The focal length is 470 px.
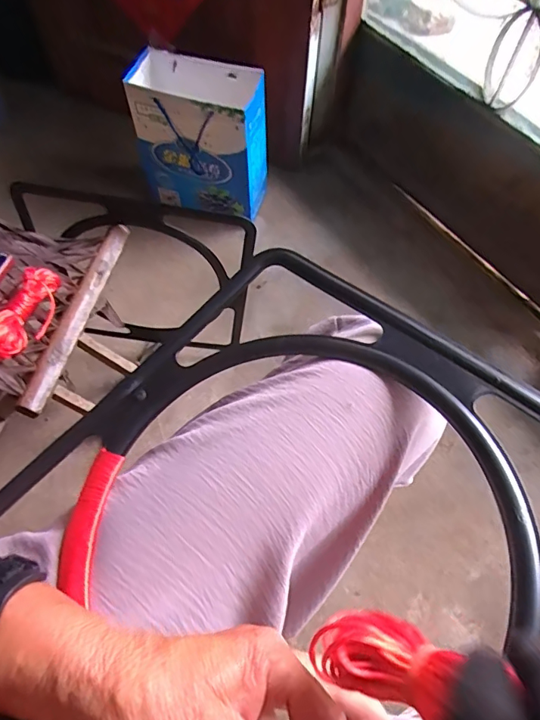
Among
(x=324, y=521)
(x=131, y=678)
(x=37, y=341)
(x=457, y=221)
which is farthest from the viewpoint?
(x=457, y=221)

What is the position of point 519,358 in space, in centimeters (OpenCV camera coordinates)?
(49.1, -0.4, 92.8)

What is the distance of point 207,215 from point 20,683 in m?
0.57

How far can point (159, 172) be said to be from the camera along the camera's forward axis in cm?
104.5

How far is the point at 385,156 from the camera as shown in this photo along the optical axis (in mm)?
1009

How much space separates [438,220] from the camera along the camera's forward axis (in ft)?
3.37

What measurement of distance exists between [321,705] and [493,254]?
37.41 inches

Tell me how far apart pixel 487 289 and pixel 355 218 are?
323mm

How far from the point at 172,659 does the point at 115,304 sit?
3.084 feet

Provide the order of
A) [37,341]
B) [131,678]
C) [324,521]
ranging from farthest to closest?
[37,341] > [324,521] > [131,678]

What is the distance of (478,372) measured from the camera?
11.40 inches

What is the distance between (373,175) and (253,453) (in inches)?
35.79

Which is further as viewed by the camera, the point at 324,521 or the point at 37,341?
the point at 37,341

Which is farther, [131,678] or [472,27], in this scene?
[472,27]

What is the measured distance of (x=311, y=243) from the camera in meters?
1.08

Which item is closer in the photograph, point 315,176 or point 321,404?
point 321,404

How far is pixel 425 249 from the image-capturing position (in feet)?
3.44

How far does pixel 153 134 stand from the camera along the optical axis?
3.133 feet

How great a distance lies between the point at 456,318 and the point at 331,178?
16.46 inches

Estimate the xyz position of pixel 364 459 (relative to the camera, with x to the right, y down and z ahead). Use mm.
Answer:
(60, 63, 298)

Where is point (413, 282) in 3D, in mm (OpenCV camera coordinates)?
(325, -176, 1069)

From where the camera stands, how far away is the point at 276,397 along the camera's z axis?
12.37 inches

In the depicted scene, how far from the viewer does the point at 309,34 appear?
871 mm
